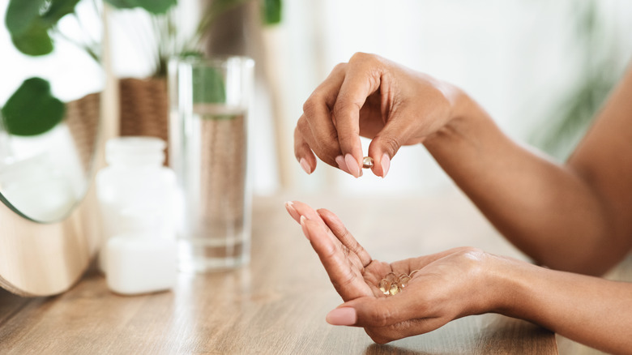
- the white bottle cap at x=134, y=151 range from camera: 674 mm.
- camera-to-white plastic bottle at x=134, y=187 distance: 675 mm.
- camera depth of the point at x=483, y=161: 726 mm.
